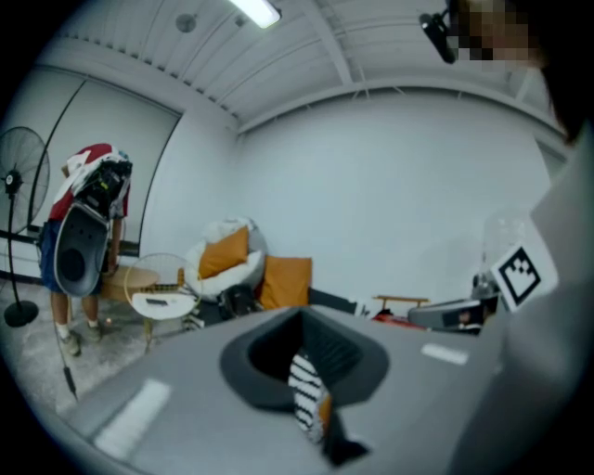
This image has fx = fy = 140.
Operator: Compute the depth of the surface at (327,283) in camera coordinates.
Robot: 40.7 in
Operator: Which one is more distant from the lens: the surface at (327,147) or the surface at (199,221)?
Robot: the surface at (199,221)
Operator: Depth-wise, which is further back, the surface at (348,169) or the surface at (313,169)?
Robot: the surface at (313,169)
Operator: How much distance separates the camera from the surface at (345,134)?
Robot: 43.5 in
